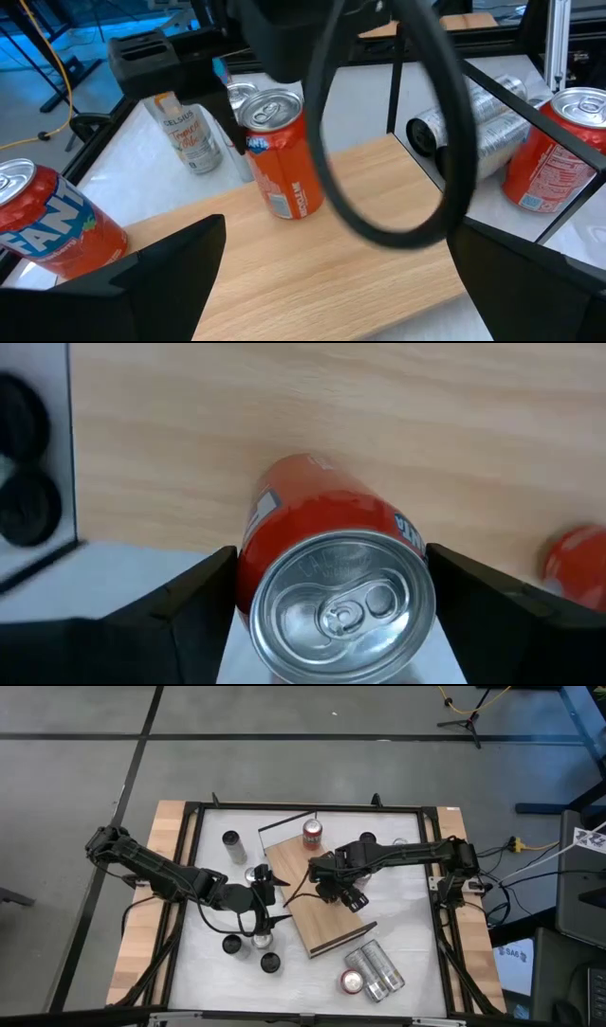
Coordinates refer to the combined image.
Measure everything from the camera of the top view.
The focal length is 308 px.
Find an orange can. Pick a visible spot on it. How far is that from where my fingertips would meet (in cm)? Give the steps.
Where the fingertips would meet: at (334, 227), depth ≈ 11.0 cm
Orange can: at (282, 153), depth ≈ 24.3 cm
Forward = object depth - fingertip depth = 24.3 - 11.0 = 13.3 cm
Right of the fingertips ≈ -2.9 cm
Down from the fingertips ≈ -3.5 cm
Straight-line distance = sqrt(forward^2 + right^2 + down^2) = sqrt(13.3^2 + (-2.9)^2 + (-3.5)^2) = 14.1 cm
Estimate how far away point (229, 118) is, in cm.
21.4
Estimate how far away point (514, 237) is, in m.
0.084
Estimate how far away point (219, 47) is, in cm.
18.3
